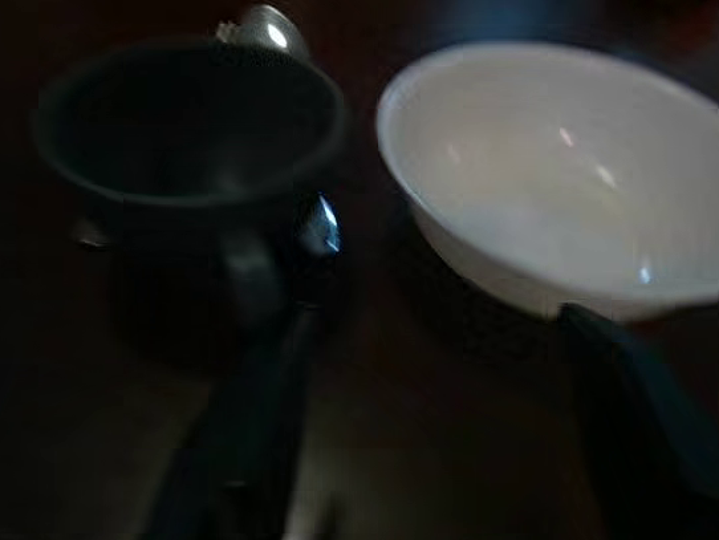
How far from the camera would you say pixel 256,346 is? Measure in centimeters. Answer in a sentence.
Pixel 256,346 appears at a camera distance of 8.9 centimeters.
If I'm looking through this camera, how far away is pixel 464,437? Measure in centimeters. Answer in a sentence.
Pixel 464,437 lies at roughly 16.4 centimeters from the camera.
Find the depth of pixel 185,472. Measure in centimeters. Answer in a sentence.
In this image, the depth of pixel 185,472 is roughly 6.8 centimeters.
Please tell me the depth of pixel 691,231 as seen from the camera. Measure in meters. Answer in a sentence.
The range from the camera to pixel 691,231 is 0.219 meters.
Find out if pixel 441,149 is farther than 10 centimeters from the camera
Yes.
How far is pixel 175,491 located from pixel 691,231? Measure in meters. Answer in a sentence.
The actual distance between pixel 175,491 and pixel 691,231 is close to 0.226 meters.
